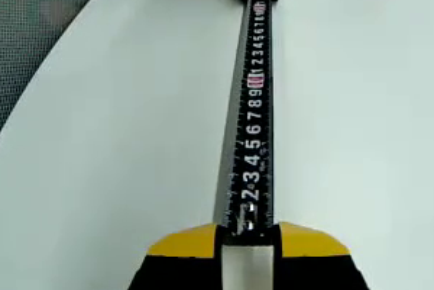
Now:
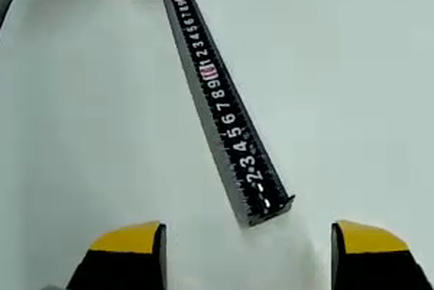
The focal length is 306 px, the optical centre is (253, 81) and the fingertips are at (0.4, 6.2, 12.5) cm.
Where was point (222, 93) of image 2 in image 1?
[259, 103]
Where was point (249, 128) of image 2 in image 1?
[268, 144]
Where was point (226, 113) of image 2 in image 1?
[253, 124]
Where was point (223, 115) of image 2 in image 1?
[250, 124]
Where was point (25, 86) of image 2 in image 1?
[94, 57]
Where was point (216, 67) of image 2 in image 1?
[264, 77]
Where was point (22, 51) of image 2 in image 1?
[103, 25]
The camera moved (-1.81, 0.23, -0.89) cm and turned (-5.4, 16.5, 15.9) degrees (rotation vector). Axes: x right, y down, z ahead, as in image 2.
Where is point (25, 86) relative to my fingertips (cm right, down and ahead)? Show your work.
In image 1: (94, 57)
Lens distortion: too large to triangulate
Estimated depth ≈ 20.7 cm
Right of the camera ≈ -19.3 cm
Down from the camera ≈ 0.4 cm
Offset = (right, down, depth) - fingertips = (-19.3, 0.4, 20.7) - (0.4, 6.2, 12.5) = (-19.7, -5.8, 8.2) cm
Between the fingers? no
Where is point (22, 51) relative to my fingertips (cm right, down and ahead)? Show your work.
In image 1: (103, 25)
Lens distortion: too large to triangulate
Estimated depth ≈ 23.5 cm
Right of the camera ≈ -22.5 cm
Down from the camera ≈ -3.0 cm
Offset = (right, down, depth) - fingertips = (-22.5, -3.0, 23.5) - (0.4, 6.2, 12.5) = (-22.9, -9.2, 11.0) cm
Between the fingers? no
